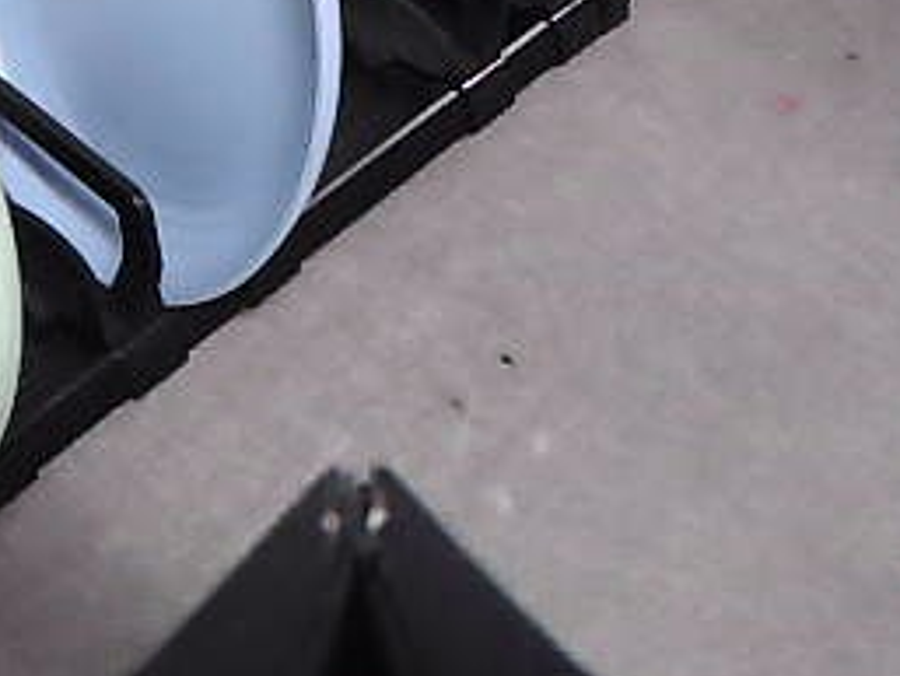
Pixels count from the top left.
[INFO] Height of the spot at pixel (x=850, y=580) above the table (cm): 0.0
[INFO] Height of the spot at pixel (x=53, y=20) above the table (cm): 6.6
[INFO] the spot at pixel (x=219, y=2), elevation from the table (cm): 10.2
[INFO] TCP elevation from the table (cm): 32.1
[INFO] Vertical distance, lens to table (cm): 43.9
